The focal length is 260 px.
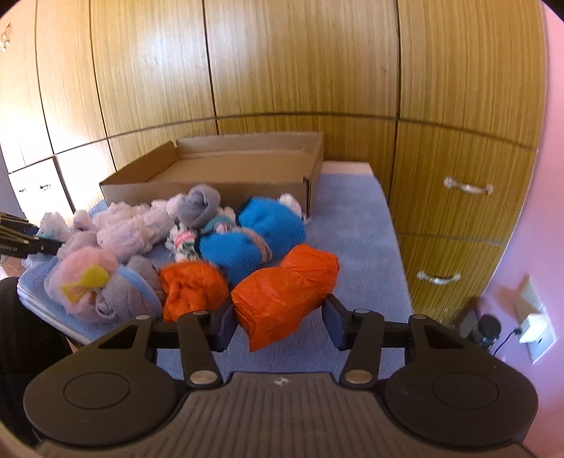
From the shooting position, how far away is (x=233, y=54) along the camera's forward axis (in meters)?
0.34

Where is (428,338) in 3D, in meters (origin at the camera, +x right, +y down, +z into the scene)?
(0.049, 0.034, 0.074)

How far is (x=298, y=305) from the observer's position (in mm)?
110

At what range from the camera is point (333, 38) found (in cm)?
29.4

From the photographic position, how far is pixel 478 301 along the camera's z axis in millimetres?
517

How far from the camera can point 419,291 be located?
54.0 centimetres

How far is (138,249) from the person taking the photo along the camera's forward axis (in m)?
0.21

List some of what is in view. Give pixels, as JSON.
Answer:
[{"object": "socket", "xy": [541, 347]}, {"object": "box", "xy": [219, 175]}]

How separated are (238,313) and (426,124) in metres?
0.40

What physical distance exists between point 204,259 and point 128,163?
0.49 meters

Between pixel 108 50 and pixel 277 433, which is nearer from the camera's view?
pixel 277 433

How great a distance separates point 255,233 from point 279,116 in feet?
0.93

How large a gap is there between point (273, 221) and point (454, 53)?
1.241 feet

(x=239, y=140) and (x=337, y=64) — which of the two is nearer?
(x=337, y=64)

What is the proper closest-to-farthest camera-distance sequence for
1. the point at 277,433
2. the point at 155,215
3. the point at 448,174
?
the point at 277,433 → the point at 155,215 → the point at 448,174

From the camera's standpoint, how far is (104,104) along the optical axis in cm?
42.5

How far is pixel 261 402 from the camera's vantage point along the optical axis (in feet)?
0.16

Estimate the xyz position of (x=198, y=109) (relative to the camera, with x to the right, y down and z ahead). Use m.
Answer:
(-0.155, -0.234, 0.410)
